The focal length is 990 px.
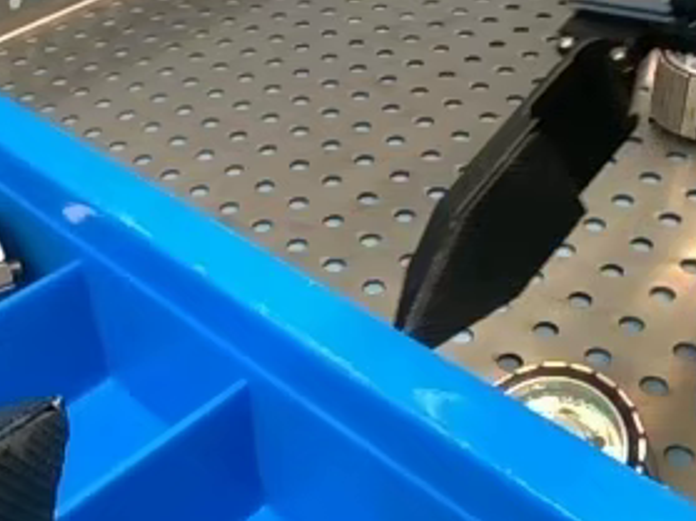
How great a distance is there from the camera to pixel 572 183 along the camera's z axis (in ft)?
0.69

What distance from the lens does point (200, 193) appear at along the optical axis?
32.3 centimetres

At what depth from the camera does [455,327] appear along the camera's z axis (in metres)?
0.20

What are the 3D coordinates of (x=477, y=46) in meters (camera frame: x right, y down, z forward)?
(0.051, -0.084, 0.391)

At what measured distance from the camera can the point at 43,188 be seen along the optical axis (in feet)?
0.71

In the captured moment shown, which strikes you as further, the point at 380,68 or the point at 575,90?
the point at 380,68

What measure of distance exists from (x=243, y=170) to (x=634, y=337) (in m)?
0.14

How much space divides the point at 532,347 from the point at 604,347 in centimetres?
1.9

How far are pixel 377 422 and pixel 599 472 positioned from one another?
0.118 ft

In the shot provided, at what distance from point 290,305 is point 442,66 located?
0.23 meters

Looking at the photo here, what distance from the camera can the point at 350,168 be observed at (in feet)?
1.07

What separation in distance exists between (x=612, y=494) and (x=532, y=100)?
86 millimetres

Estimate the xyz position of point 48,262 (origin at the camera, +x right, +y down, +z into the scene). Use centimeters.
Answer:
(-7.2, 0.1, 23.1)

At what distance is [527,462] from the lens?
14.1cm

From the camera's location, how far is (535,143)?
7.67 inches

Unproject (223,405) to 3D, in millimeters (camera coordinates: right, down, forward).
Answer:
(-23, 27, 182)

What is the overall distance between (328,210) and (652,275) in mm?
97

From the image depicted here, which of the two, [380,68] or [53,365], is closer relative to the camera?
[53,365]

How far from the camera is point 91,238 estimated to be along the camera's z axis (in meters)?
0.21

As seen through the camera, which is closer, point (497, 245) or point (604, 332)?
point (497, 245)

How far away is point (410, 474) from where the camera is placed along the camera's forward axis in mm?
157

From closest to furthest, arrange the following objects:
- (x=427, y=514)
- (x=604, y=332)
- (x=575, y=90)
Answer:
1. (x=427, y=514)
2. (x=575, y=90)
3. (x=604, y=332)

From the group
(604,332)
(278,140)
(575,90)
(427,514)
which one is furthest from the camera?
(278,140)
